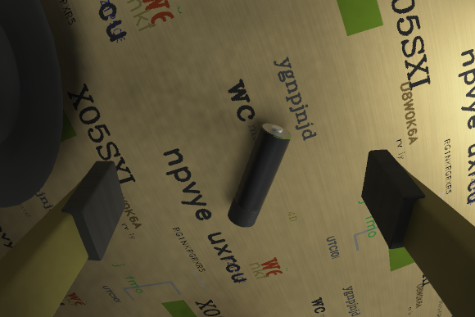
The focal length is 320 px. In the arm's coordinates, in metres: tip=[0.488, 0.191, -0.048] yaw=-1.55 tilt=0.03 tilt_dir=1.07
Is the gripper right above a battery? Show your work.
Battery: pixel (259, 174)
Spot straight below the gripper: (243, 139)
Offset right in the picture ~ 0.007 m
Offset up in the picture ~ -0.010 m
Picture right, in the arm's axes = (cos(yaw), sin(yaw)) = (cos(-1.55), sin(-1.55)) = (0.021, -1.000)
Picture up, in the arm's axes = (-sin(yaw), cos(yaw)) = (1.000, 0.021)
Move = offset right * picture right + offset up * picture up = 0.007 * (0.021, -1.000) + (-0.010) * (1.000, 0.021) = (-0.010, -0.007) m
Goal = tip + move = (0.488, 0.191) + (-0.010, -0.007) = (0.478, 0.184) m
Distance to move = sqrt((-0.010)**2 + (-0.007)**2) = 0.012 m
Lined up (within 0.02 m)? 0.012 < 0.02, so yes
